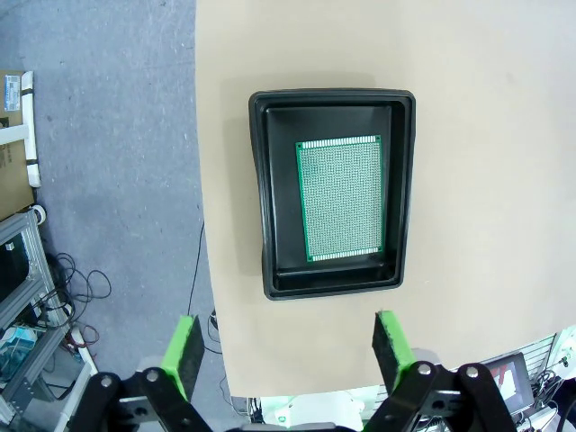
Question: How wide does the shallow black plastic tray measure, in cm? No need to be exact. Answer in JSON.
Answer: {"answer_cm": 13}

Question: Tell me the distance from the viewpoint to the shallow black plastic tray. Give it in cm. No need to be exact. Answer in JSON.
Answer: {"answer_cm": 27}

